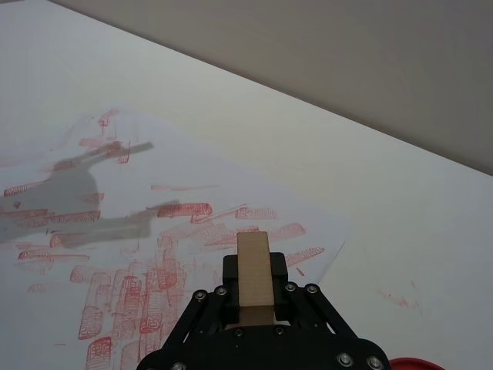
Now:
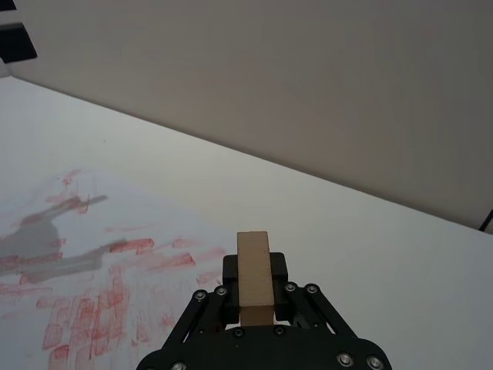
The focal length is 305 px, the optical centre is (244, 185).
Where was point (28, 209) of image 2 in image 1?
[60, 152]
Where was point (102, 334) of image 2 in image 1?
[153, 328]
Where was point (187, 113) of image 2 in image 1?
[247, 50]
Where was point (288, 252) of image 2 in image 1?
[384, 238]
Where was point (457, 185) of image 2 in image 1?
out of view
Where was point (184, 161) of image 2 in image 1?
[242, 109]
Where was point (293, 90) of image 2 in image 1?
[404, 22]
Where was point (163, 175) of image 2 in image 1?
[218, 124]
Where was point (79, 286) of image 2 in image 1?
[122, 258]
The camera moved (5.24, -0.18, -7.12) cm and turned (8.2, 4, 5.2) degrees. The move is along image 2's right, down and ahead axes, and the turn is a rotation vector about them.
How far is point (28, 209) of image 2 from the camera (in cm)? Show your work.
Same point in image 1: (60, 152)
Lens distortion: small
With the camera's turn undone = (60, 152) rotated by (-8.2, -4, -5.2) degrees = (30, 214)
Parallax in y = 214 - 209 = 5 px, too small to triangulate
Depth: about 34.0 cm
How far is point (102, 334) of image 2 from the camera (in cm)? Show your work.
Same point in image 1: (153, 328)
Lens distortion: small
With the camera's turn undone = (153, 328) rotated by (-8.2, -4, -5.2) degrees = (137, 400)
Parallax in y = 400 - 334 = 66 px
Pixels from centre = 400 - 185 = 215 px
Depth = (focal length * move down - pixels from centre * move ahead) / parallax = (305 * (-0.18) - 215 * (-7.12)) / 66 = (-54.9 - (-1530.8)) / 66 = 1475.9 / 66 = 22.4 cm
